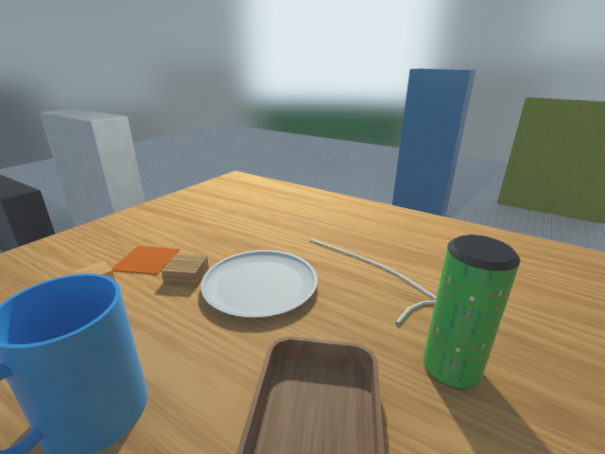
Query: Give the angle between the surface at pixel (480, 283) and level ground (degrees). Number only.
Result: 90
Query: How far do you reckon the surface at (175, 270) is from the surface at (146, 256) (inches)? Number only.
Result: 3.9
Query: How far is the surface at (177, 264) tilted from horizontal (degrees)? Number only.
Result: 0
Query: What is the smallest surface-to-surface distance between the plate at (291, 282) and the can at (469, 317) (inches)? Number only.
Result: 5.5
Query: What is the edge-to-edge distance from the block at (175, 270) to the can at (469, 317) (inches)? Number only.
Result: 11.1
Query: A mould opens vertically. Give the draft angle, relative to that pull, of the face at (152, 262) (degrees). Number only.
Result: 90
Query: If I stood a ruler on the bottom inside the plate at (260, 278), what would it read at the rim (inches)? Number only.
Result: 0.3
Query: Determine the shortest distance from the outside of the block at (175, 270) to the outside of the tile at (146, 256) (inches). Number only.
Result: 0.7
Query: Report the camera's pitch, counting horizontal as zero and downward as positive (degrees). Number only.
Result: 26
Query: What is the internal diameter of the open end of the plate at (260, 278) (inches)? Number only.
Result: 5.5
